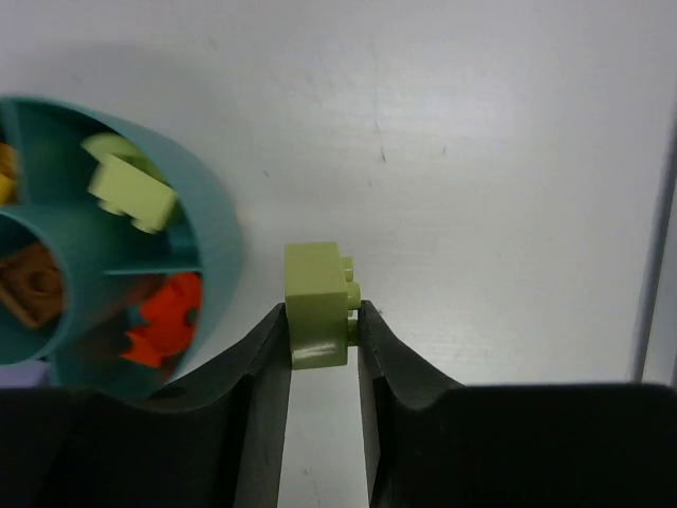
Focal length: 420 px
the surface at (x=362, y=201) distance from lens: 0.263 m.
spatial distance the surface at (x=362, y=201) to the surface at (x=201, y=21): 0.143 m.
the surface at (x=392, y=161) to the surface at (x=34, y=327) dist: 0.204 m.
